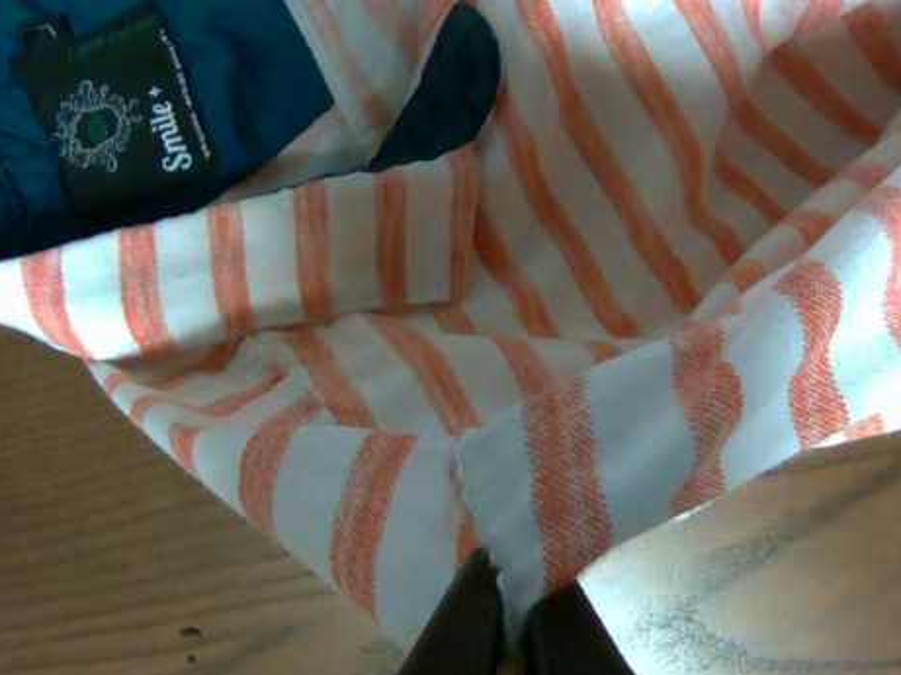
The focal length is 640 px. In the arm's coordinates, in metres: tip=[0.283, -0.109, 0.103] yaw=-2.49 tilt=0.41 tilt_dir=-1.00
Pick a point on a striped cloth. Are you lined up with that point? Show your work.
Striped cloth: pixel (880, 292)
Going straight down, the gripper lands at: (486, 442)
Offset right in the picture ≈ 0.094 m
Offset up in the picture ≈ 0.047 m
Picture right, in the arm's axes = (cos(yaw), sin(yaw)) = (cos(-2.49), sin(-2.49)) = (-0.795, -0.606)
Picture up, in the arm's axes = (-sin(yaw), cos(yaw)) = (0.606, -0.795)
Move = offset right × picture right + offset up × picture up = 0.094 × (-0.795, -0.606) + 0.047 × (0.606, -0.795) = (-0.046, -0.094) m
Goal = tip + move = (0.283, -0.109) + (-0.046, -0.094) = (0.237, -0.203) m
Distance to move = √((-0.046)² + (-0.094)²) = 0.105 m
Lined up (within 0.02 m)? 0.105 ≥ 0.02, so no
